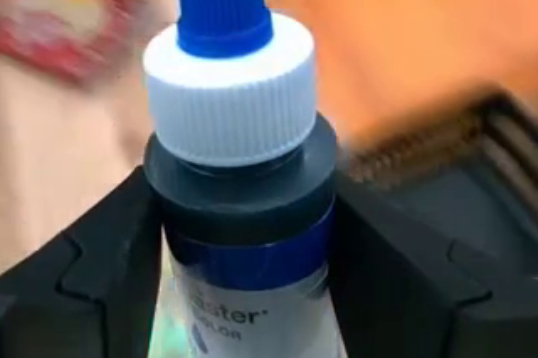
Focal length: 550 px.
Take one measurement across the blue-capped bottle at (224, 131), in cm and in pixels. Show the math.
True size: about 2.9 cm
Endpoints: (154, 133), (331, 130)
Size in pixels = sqrt((331 - 154)^2 + (133 - 130)^2) = 177 px
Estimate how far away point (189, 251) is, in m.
0.089
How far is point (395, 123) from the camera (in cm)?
33.3
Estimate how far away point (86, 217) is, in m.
0.082
